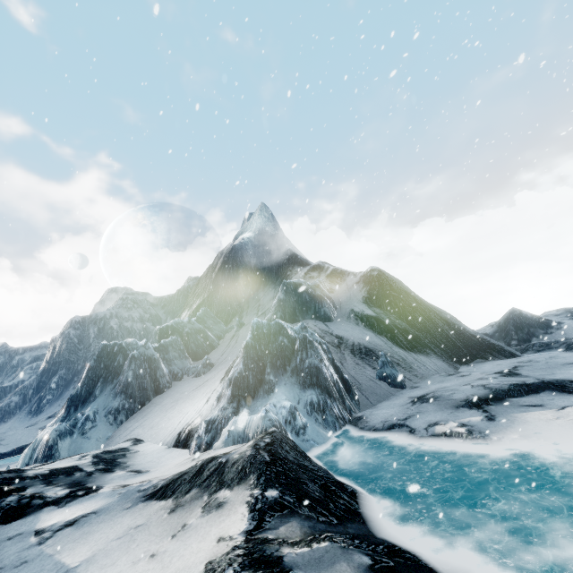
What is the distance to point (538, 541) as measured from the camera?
437 centimetres

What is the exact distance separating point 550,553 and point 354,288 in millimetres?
25130

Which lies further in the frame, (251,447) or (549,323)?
(549,323)

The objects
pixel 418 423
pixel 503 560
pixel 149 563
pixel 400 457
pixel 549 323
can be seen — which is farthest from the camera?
pixel 549 323

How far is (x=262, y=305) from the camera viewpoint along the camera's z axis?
34938 millimetres

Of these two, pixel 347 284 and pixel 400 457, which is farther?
pixel 347 284

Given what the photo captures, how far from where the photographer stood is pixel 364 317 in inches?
910

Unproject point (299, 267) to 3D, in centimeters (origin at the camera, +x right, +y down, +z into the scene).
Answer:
(175, -259, 3856)

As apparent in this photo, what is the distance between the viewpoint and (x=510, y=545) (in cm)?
438

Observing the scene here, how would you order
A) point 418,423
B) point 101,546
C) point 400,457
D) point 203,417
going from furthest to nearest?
point 203,417
point 418,423
point 400,457
point 101,546

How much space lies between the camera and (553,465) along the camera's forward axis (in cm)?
623

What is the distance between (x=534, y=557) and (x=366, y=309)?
20.6m

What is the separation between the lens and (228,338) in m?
31.3

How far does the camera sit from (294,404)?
39.3ft

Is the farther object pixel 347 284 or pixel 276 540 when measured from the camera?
pixel 347 284

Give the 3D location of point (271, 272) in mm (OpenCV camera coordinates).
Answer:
(-2137, -2007, 41438)

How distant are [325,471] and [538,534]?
4276 mm

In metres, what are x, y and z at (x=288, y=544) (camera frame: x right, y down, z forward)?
(0.03, 3.68, 4.09)

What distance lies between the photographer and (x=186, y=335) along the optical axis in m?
29.9

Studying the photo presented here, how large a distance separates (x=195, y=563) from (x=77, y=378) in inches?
2551

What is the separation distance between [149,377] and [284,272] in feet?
71.9

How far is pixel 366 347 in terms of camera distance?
64.0 ft

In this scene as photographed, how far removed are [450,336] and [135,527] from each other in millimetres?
23353
